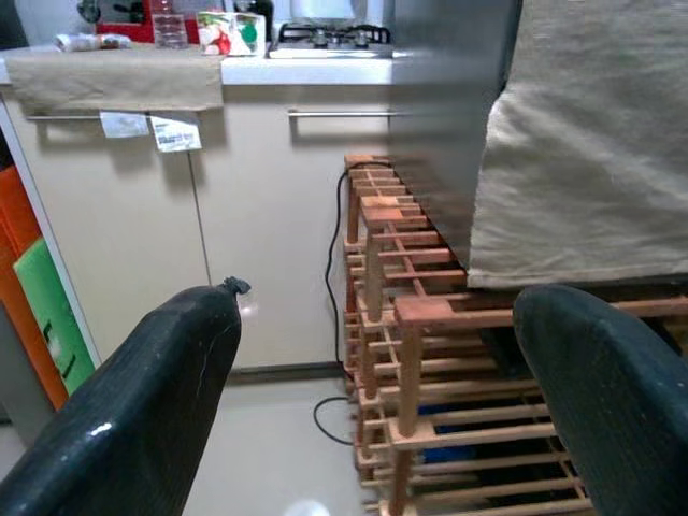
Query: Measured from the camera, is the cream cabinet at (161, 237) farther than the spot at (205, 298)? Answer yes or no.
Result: yes
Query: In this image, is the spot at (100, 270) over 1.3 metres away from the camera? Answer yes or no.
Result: no
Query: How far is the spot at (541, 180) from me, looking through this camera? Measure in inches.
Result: Close to 14.1 inches.
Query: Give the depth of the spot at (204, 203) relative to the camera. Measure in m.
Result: Roughly 0.831 metres from the viewpoint.
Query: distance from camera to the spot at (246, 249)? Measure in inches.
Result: The spot at (246, 249) sits about 34.9 inches away.
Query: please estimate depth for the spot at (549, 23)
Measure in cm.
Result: The spot at (549, 23) sits about 30.7 centimetres away.
